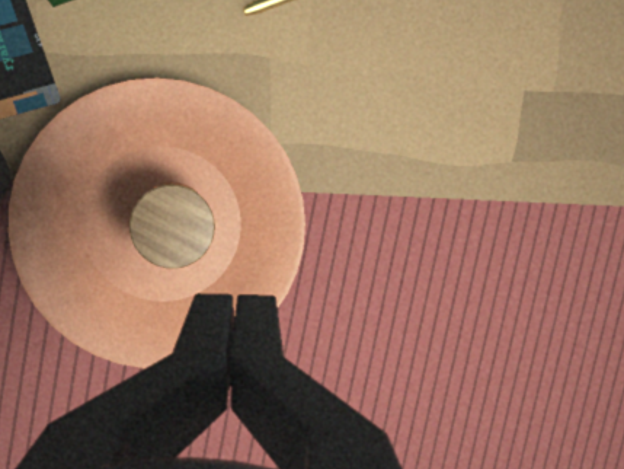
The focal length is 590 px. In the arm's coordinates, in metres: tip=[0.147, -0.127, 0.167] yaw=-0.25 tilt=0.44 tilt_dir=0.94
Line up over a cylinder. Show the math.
Cylinder: pixel (172, 226)
Spot straight below the gripper: (206, 248)
Gap right in the picture ≈ -0.016 m
Gap up in the picture ≈ 0.010 m
Picture right, in the arm's axes = (cos(yaw), sin(yaw)) = (cos(-0.25), sin(-0.25)) = (0.969, -0.247)
Picture up, in the arm's axes = (-sin(yaw), cos(yaw)) = (0.247, 0.969)
Move = gap right × picture right + gap up × picture up = -0.016 × (0.969, -0.247) + 0.010 × (0.247, 0.969) = (-0.013, 0.014) m
New position = tip + move = (0.147, -0.127) + (-0.013, 0.014) = (0.134, -0.113) m
Length of the move = √((-0.013)² + 0.014²) = 0.019 m
Lined up to begin with (within 0.02 m)? 0.019 < 0.02, so yes
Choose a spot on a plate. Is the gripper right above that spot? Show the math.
Plate: pixel (102, 188)
Spot straight below the gripper: (206, 248)
Gap right in the picture ≈ -0.054 m
Gap up in the picture ≈ 0.026 m
Picture right, in the arm's axes = (cos(yaw), sin(yaw)) = (cos(-0.25), sin(-0.25)) = (0.969, -0.247)
Picture up, in the arm's axes = (-sin(yaw), cos(yaw)) = (0.247, 0.969)
Move = gap right × picture right + gap up × picture up = -0.054 × (0.969, -0.247) + 0.026 × (0.247, 0.969) = (-0.046, 0.039) m
New position = tip + move = (0.147, -0.127) + (-0.046, 0.039) = (0.101, -0.088) m
Length of the move = √((-0.046)² + 0.039²) = 0.060 m
Lined up (within 0.02 m)? 0.060 ≥ 0.02, so no
